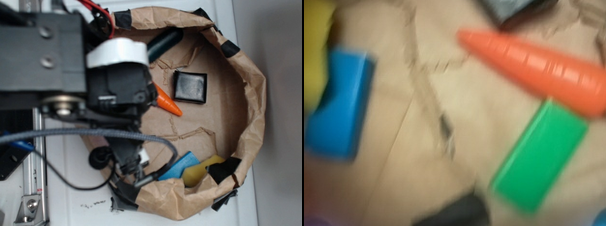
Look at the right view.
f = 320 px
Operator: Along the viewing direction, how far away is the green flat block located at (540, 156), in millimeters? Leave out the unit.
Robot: 187
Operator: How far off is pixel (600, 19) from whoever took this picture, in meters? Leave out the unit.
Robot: 0.195
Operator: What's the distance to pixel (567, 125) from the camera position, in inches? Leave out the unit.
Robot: 7.3
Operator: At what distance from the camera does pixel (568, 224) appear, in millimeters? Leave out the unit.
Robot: 192
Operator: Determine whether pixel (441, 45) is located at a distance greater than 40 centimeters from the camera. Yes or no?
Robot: no
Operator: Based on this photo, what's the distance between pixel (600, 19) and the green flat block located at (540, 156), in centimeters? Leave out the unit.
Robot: 9.3
